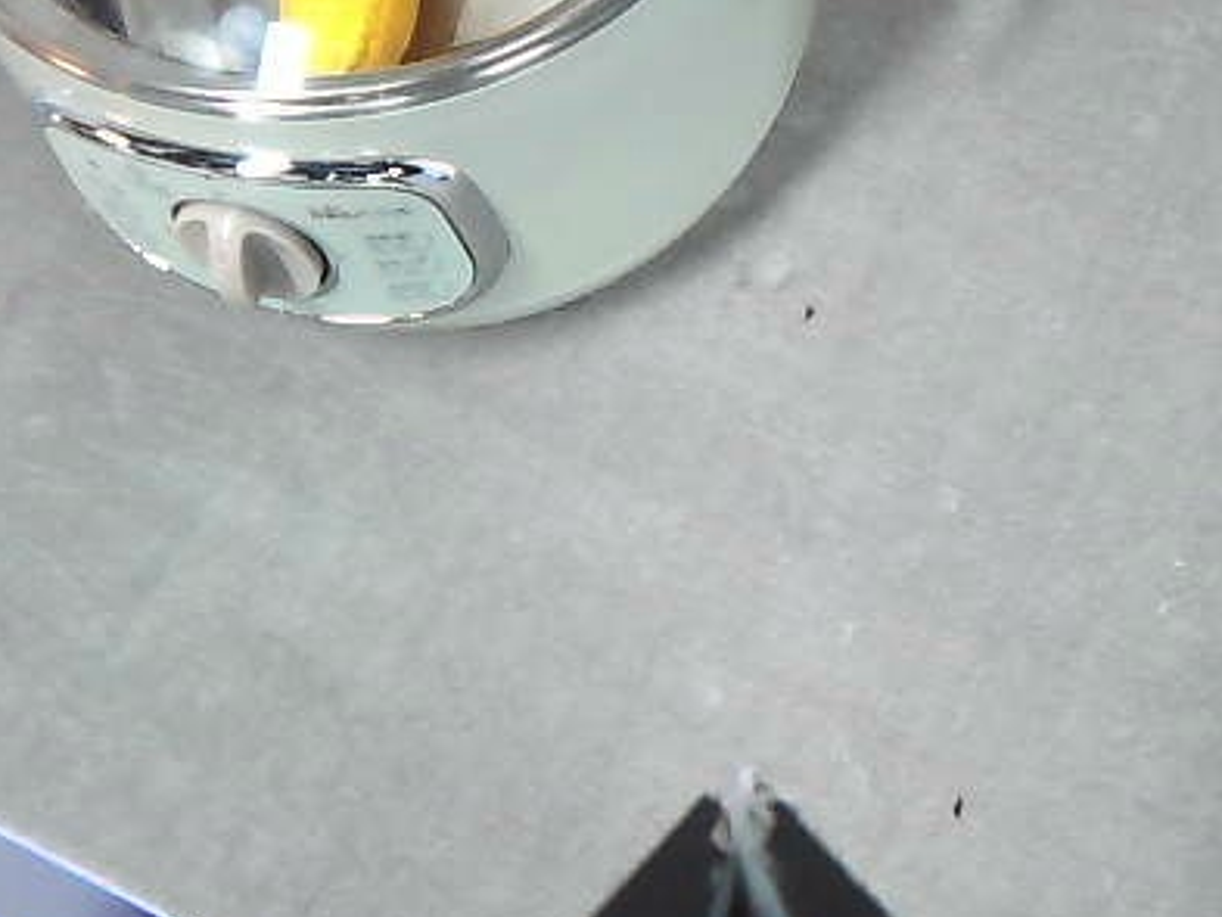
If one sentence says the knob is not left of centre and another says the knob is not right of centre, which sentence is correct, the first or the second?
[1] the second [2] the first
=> 1
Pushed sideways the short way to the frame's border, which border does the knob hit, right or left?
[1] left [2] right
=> 1
